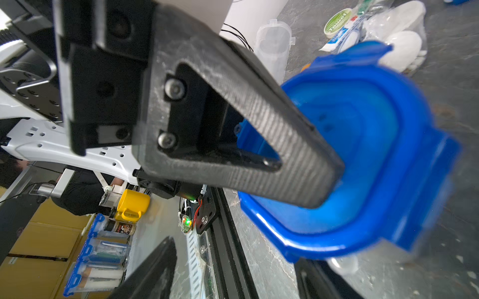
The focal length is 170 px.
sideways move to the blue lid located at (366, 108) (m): right 0.047
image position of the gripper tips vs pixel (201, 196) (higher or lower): lower
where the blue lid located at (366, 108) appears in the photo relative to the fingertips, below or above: above
